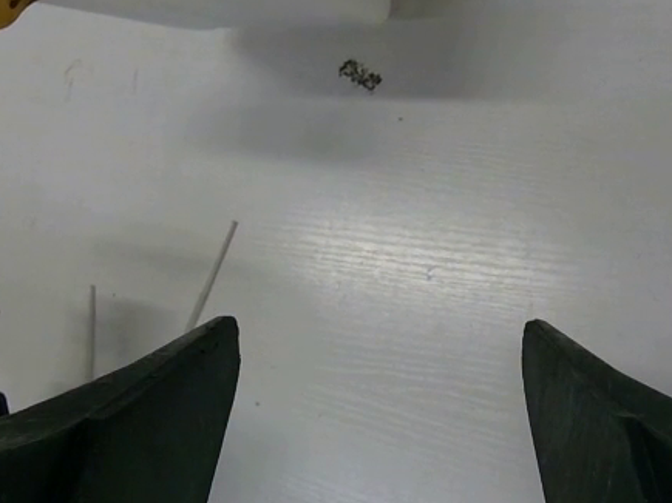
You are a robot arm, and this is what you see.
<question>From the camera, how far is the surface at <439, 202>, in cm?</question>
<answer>31.9 cm.</answer>
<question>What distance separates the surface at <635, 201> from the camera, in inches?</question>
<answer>10.7 in.</answer>
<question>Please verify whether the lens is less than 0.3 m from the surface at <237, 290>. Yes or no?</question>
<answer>No.</answer>
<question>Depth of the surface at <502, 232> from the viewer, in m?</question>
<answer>0.301 m.</answer>
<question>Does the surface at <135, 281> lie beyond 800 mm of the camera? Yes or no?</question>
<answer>No.</answer>
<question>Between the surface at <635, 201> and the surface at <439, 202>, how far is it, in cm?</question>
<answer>9.8 cm.</answer>
